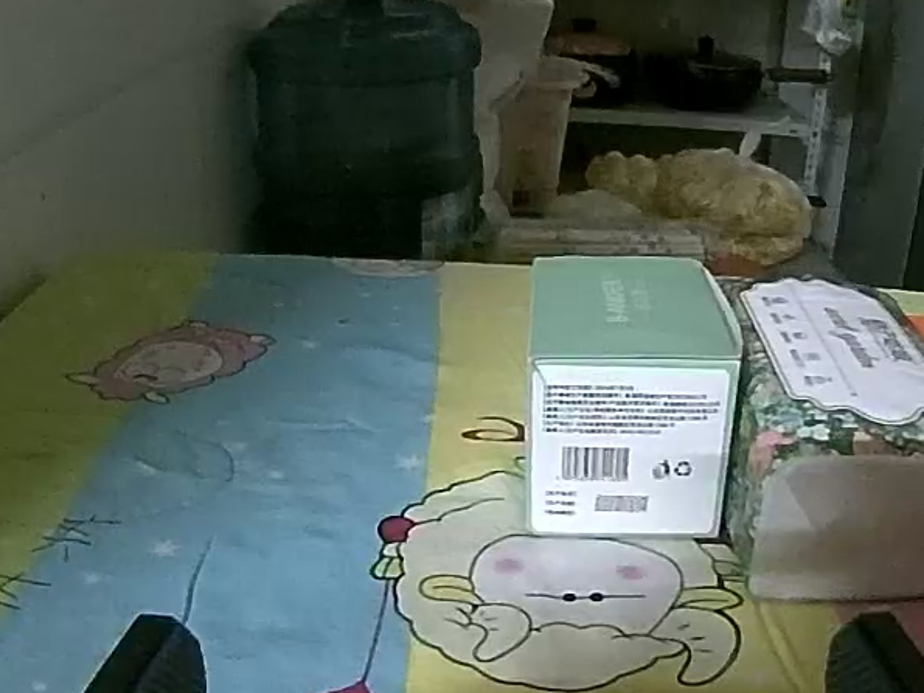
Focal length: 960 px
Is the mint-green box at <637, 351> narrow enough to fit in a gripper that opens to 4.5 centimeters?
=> Nope.
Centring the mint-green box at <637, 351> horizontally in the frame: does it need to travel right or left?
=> Left.
